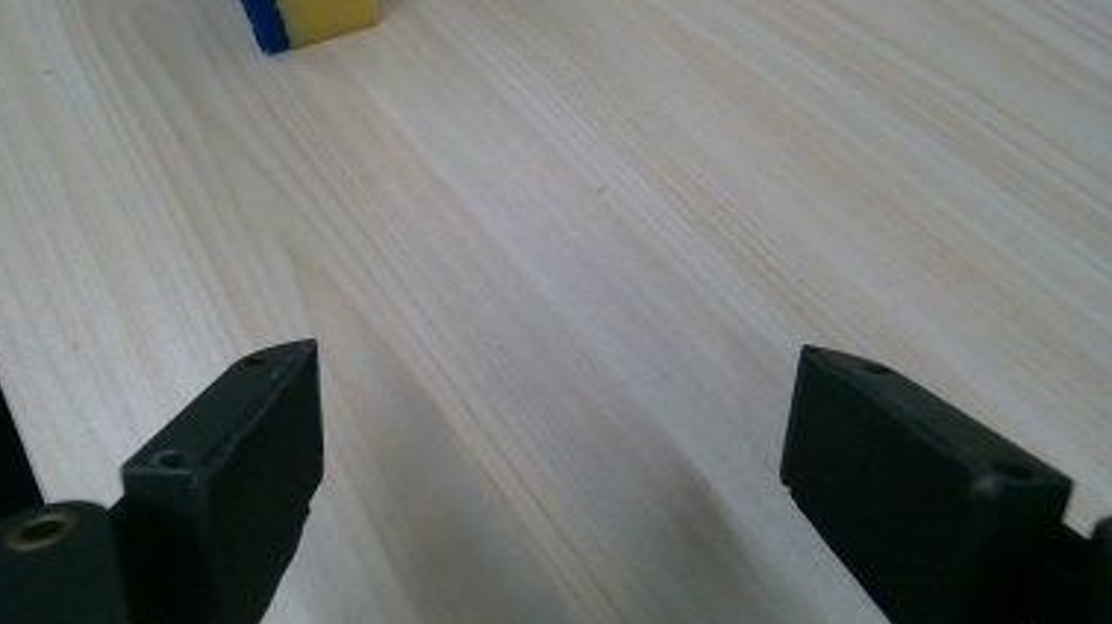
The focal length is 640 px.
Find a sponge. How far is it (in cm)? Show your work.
Location: (307, 10)
Edges: (248, 14), (375, 14)
Size in pixels = 375 - 248 = 127 px
Physical size ≈ 3.3 cm
Distance from the camera = focal length × physical size / size in pixels = 640 × 3.3 / 127 = 16.6 cm
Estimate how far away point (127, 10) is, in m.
0.19
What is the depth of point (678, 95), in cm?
16.6
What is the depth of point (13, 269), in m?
0.15
